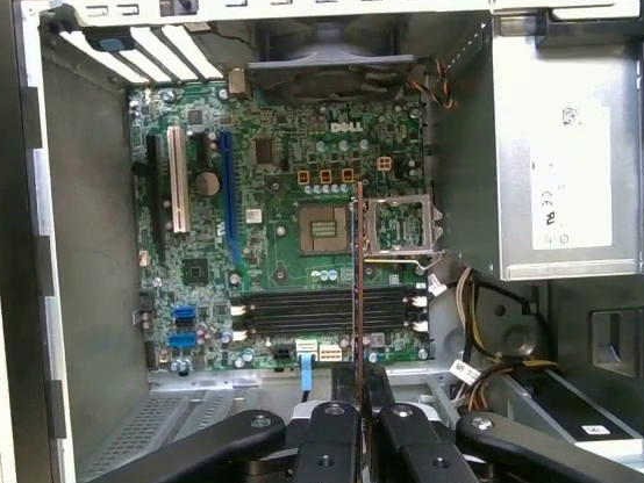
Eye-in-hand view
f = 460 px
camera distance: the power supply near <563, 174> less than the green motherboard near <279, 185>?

Yes.

